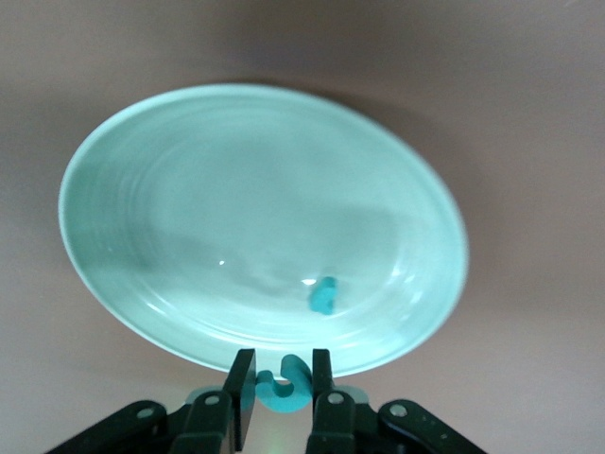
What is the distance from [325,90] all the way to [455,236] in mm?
83

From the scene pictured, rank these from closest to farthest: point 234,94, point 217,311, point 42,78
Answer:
point 234,94
point 42,78
point 217,311

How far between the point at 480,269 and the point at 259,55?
0.159 m

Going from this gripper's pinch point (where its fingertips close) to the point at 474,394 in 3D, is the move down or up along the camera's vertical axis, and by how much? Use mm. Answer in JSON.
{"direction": "down", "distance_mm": 71}

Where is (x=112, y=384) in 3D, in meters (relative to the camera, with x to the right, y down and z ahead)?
(-0.176, 0.139, 0.330)

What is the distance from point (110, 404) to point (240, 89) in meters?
0.365

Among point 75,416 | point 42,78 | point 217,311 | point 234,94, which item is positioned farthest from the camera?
point 75,416

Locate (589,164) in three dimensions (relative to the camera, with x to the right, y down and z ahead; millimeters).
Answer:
(124, -29, 159)

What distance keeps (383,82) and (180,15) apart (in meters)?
0.080

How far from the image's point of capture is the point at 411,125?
0.154 m

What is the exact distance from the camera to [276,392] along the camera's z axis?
0.491 ft

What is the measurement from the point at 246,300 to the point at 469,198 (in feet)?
0.463

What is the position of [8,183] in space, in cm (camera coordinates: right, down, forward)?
(-15.4, -2.5, 18.9)

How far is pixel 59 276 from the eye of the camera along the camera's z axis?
0.236 metres

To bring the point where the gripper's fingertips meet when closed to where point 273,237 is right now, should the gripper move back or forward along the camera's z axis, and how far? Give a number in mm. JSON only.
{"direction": "forward", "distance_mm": 33}

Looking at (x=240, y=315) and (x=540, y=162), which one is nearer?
(x=540, y=162)

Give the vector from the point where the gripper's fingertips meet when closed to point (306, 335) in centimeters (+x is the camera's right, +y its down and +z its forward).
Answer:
(1.1, 0.6, 7.8)

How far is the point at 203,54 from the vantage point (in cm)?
14.1

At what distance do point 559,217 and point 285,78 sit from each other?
0.146 metres

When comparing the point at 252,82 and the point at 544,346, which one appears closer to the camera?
the point at 252,82

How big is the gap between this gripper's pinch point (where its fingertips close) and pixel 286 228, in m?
0.069

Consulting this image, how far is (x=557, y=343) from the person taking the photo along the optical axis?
0.798ft

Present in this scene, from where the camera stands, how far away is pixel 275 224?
0.191 metres

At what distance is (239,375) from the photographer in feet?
0.446

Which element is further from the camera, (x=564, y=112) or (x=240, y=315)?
(x=240, y=315)

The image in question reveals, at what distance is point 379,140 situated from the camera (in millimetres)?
142

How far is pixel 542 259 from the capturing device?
19.7 centimetres
